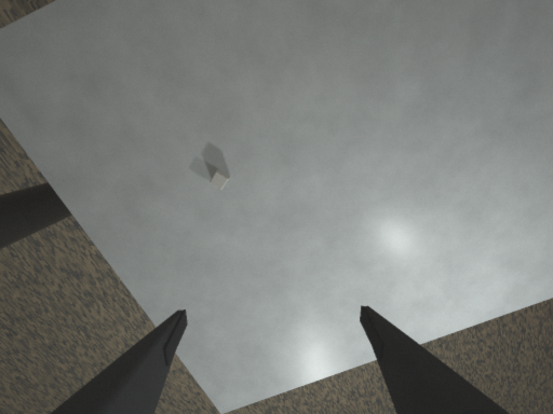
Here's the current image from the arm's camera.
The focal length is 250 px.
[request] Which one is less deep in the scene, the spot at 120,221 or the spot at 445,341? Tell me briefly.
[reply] It's the spot at 120,221.
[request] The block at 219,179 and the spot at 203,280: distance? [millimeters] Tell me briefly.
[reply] Somewhere around 186 mm.
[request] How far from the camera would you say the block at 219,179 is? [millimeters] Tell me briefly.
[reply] About 347 mm from the camera.
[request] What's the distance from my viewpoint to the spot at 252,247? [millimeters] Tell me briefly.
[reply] About 406 mm.
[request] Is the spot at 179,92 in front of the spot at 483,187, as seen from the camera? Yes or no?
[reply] yes
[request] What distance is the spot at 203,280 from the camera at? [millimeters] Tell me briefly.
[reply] Roughly 421 mm.
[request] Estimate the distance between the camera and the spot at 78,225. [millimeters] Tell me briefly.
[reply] Around 1355 mm.
